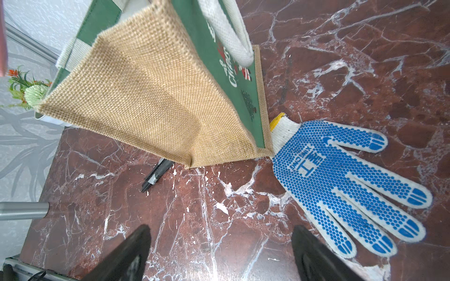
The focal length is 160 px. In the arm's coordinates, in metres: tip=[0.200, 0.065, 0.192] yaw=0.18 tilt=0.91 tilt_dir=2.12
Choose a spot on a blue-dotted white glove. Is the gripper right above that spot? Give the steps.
Blue-dotted white glove: at (335, 184)
Where the gripper would land: (268, 216)
Gap right in the image ~ 0.098 m
Gap up in the image ~ 0.042 m
Image right, in the arm's axes = (cos(yaw), sin(yaw)) = (cos(0.18), sin(0.18)) = (0.984, 0.179)
Image up, in the arm's axes = (-sin(yaw), cos(yaw)) = (-0.179, 0.984)
Move = gap right * image right + gap up * image up = 0.098 * (0.984, 0.179) + 0.042 * (-0.179, 0.984) = (0.089, 0.059) m
Goal = tip + move = (0.200, 0.065) + (0.089, 0.059) = (0.289, 0.124) m
Length of the move = sqrt(0.089**2 + 0.059**2) = 0.107 m
Lined up (within 0.02 m)? 0.107 >= 0.02, so no
